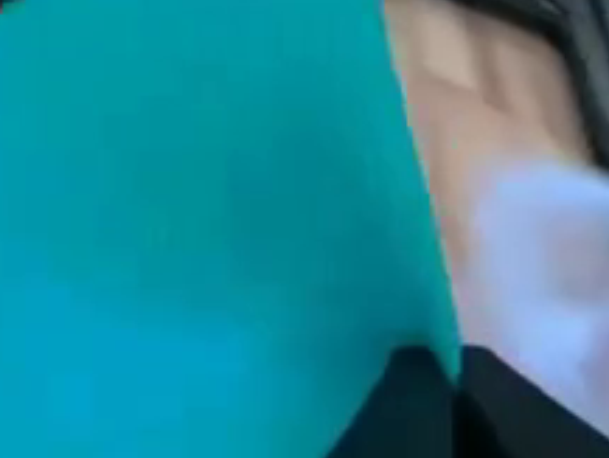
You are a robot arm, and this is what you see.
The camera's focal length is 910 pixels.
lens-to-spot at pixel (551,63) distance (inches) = 29.5
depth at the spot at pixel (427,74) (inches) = 26.1
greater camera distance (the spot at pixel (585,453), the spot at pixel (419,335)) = spot at pixel (419,335)
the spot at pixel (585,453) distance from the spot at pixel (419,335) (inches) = 1.3
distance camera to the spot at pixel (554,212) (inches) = 15.0
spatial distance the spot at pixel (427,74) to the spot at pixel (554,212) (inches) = 11.9
